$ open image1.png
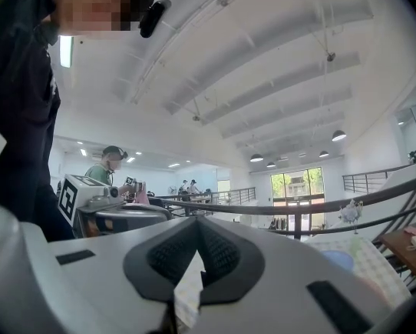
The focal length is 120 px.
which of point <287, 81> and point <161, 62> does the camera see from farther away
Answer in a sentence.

Point <287, 81> is further.

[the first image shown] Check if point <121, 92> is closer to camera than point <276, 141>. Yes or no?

Yes

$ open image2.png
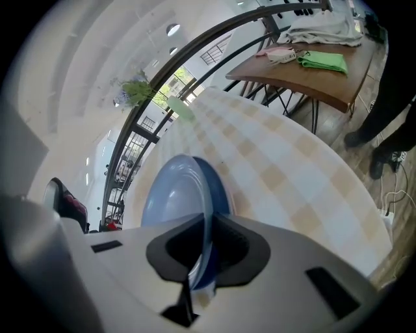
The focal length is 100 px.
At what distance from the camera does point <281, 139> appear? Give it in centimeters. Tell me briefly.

Roughly 14 cm.

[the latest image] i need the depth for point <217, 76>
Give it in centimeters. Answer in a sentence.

Point <217, 76> sits about 161 cm away.

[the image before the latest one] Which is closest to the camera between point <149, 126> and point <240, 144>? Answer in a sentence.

Point <149, 126> is closer.

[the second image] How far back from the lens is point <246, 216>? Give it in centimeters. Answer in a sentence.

I'd estimate 13 cm.

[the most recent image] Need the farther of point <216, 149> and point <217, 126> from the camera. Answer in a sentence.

I'd go with point <217, 126>.

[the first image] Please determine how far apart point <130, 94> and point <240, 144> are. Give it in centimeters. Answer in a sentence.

It's about 487 cm.

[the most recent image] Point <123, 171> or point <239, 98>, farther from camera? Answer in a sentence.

I think point <123, 171>.

